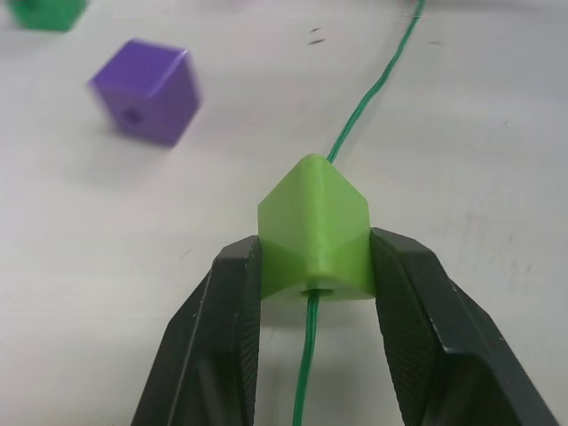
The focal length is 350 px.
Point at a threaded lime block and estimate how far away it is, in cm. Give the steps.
Location: (315, 229)
Endpoints: (309, 155), (317, 291)
Size in pixels = sqrt((317 - 309)**2 + (291 - 155)**2) = 136 px
True size ~ 3.3 cm
Distance from the camera = focal length * true size / size in pixels = 350 * 3.3 / 136 = 8.5 cm
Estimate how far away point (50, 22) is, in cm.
19.4
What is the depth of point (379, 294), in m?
0.088
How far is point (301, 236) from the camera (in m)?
0.081
